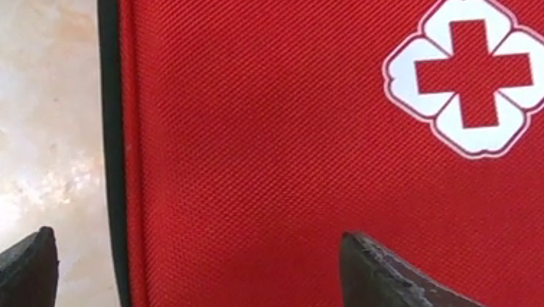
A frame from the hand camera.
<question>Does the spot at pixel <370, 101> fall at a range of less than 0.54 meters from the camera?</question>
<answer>yes</answer>
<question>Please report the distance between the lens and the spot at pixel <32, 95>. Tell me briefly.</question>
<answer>Along the camera's viewing axis, the spot at pixel <32, 95> is 28.9 centimeters out.</answer>
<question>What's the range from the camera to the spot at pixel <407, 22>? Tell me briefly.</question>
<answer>The spot at pixel <407, 22> appears at a camera distance of 22.8 centimeters.</answer>
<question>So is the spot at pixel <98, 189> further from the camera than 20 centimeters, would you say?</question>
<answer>yes</answer>
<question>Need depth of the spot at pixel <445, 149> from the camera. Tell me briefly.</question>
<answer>The depth of the spot at pixel <445, 149> is 22.3 centimeters.</answer>
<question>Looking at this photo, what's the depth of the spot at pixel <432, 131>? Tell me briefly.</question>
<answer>The spot at pixel <432, 131> lies at roughly 22.3 centimeters from the camera.</answer>
